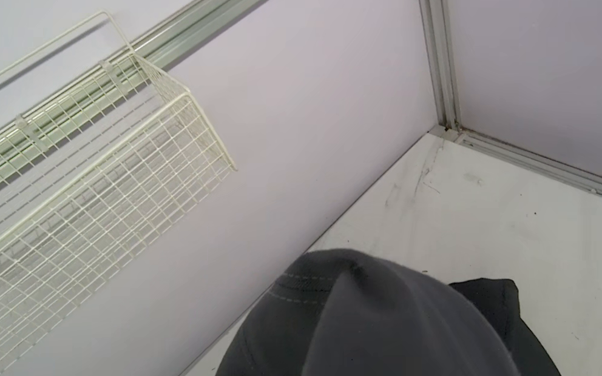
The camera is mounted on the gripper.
- If I'm looking through this camera, how far away is the spot at pixel [81, 154], in inches?
- The spot at pixel [81, 154] has a depth from the camera of 17.1 in.
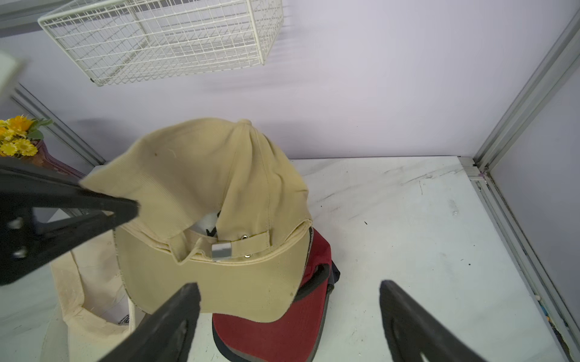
- If I'm looking through this camera, how far away is the spot at pixel [412, 70], in inches?
- The spot at pixel [412, 70] has a depth from the camera of 15.1 in.
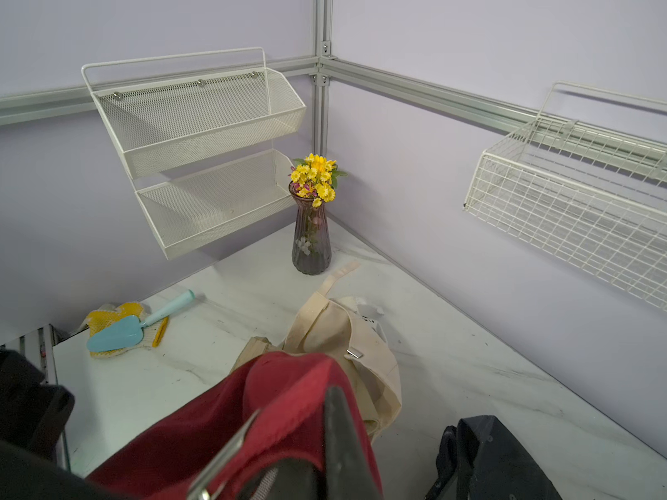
- If I'm looking through this camera, how far away is the spot at pixel [564, 58], in inches?
- The spot at pixel [564, 58] has a depth from the camera of 14.7 in.
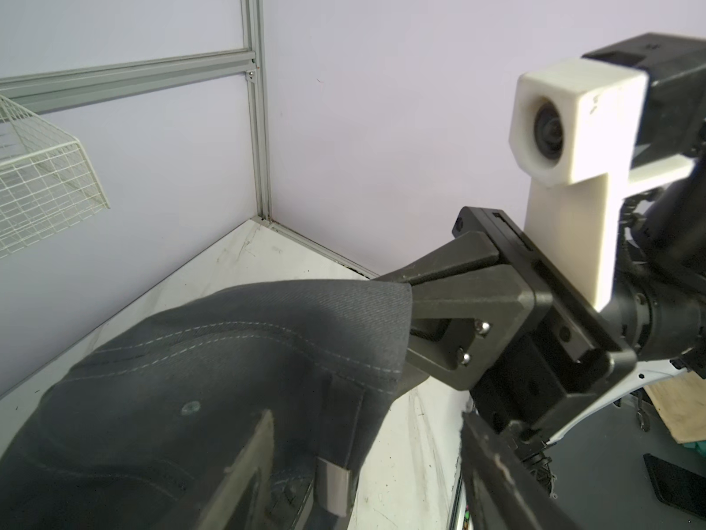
- If I'm looking through this camera, how far away is the spot at pixel [310, 262], in inches?
- The spot at pixel [310, 262] has a depth from the camera of 32.1 in.
